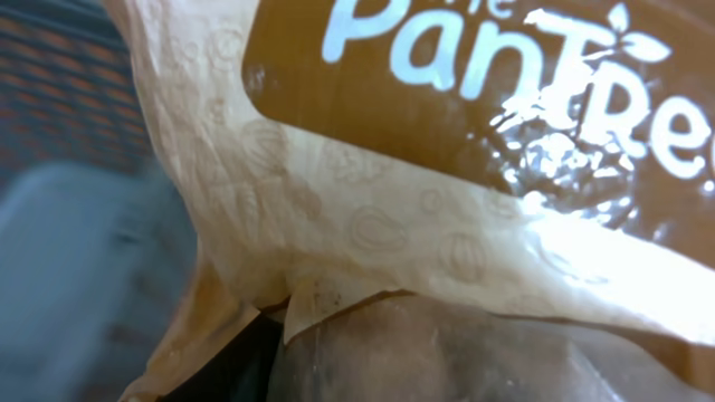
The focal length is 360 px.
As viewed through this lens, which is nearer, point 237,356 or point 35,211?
point 237,356

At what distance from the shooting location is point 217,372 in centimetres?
6.2

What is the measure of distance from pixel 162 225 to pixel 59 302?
0.13m

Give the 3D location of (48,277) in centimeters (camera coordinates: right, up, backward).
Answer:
(-34.1, -8.3, -39.5)

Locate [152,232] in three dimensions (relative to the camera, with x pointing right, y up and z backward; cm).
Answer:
(-25.1, -3.8, -43.9)

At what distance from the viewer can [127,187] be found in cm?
45.2

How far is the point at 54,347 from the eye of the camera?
0.37 metres

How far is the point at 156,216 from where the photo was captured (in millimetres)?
449

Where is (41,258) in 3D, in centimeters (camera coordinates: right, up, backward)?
(-35.5, -6.4, -40.2)

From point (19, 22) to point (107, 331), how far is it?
0.971ft

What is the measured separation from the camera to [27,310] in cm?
37.7

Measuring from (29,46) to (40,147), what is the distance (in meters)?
0.17

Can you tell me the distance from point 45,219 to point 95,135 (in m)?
0.13

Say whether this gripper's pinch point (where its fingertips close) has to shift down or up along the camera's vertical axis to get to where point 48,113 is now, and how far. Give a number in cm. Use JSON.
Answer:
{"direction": "up", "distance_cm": 12.3}

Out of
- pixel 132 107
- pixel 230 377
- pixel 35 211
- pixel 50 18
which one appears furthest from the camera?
pixel 35 211

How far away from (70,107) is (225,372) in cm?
40.4

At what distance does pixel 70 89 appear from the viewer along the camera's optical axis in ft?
1.08

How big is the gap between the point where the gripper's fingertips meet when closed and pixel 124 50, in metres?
0.30

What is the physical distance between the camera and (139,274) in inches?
16.39

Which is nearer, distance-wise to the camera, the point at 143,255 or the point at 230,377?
the point at 230,377

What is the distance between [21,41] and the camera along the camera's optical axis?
0.29 m

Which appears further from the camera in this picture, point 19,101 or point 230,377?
point 19,101

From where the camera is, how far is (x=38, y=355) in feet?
1.19

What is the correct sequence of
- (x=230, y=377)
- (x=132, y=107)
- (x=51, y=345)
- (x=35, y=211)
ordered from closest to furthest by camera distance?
(x=230, y=377)
(x=132, y=107)
(x=51, y=345)
(x=35, y=211)

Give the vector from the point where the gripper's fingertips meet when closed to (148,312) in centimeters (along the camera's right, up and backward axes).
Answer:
(-23.4, -8.9, -30.6)

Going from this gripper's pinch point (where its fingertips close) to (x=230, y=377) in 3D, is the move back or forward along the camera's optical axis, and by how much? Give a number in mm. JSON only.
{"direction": "back", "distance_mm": 34}

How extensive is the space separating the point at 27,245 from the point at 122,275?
4.29 inches
